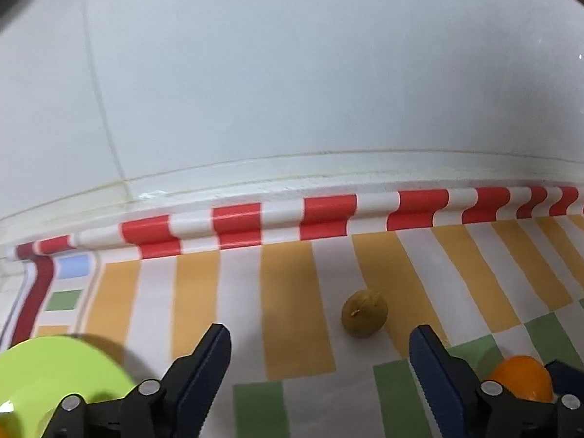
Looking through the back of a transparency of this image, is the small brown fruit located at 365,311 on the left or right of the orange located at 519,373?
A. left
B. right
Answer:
B. right
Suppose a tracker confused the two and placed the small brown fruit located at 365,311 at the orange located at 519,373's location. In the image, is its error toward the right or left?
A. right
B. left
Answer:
A. right
